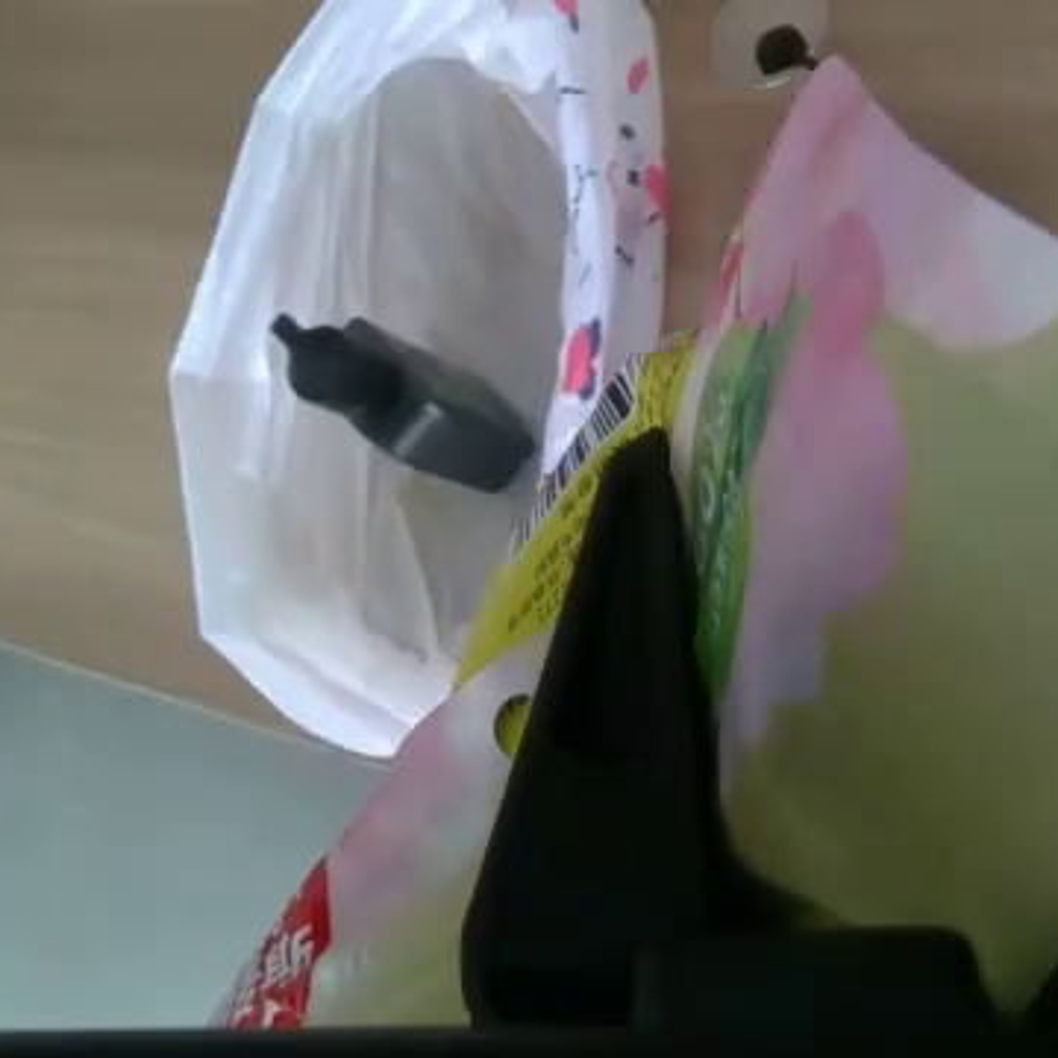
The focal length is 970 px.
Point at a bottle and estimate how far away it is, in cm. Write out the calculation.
Location: (421, 407)
Endpoints: (276, 337), (523, 461)
Size in the image = √((523 - 276)² + (461 - 337)²) = 276 px
True size ≈ 12.5 cm
Distance = focal length · true size / size in the image = 970 · 12.5 / 276 = 43.9 cm
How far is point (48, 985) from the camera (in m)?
1.36
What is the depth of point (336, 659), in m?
0.45
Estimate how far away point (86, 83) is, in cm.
61.8
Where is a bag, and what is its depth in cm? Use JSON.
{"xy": [445, 192], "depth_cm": 47.8}
